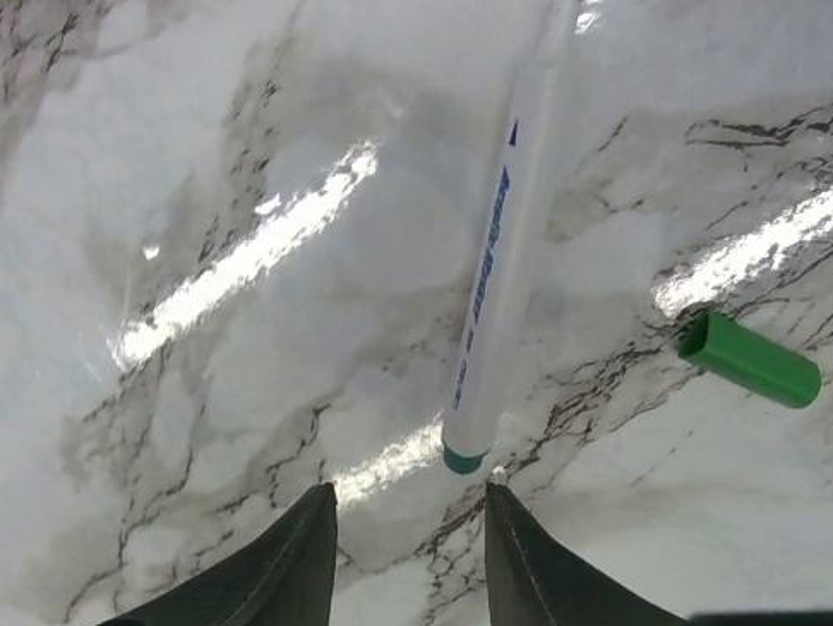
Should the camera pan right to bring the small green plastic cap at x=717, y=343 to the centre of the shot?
Yes.
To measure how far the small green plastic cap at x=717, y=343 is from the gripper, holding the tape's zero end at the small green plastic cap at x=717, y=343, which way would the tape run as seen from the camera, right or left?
Left.
